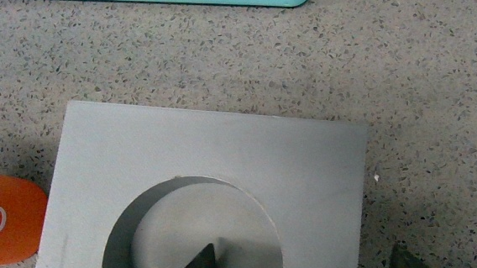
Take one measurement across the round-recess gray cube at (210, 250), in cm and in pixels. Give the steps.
Actual span ≈ 9.1 cm
Edges: (41, 238), (357, 261)
Apparent span = √((357 - 41)² + (261 - 238)²) = 317 px
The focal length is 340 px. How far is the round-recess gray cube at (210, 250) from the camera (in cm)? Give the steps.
Distance from the camera = focal length × actual span / apparent span = 340 × 9.1 / 317 = 9.8 cm
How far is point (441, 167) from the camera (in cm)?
17.0
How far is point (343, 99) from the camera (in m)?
0.178
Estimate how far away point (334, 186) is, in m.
0.091
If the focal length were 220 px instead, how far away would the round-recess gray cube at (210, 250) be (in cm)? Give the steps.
Distance from the camera = focal length × actual span / apparent span = 220 × 9.1 / 317 = 6.3 cm
